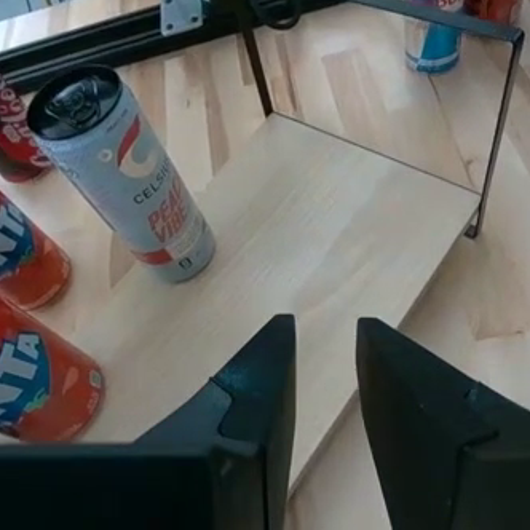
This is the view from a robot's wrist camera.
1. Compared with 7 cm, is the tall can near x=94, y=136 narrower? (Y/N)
Y
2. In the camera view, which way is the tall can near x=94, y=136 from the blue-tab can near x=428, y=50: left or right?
Left
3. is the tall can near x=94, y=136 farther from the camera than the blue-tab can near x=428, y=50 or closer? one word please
Closer
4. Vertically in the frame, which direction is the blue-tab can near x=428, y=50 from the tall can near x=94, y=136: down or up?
Up
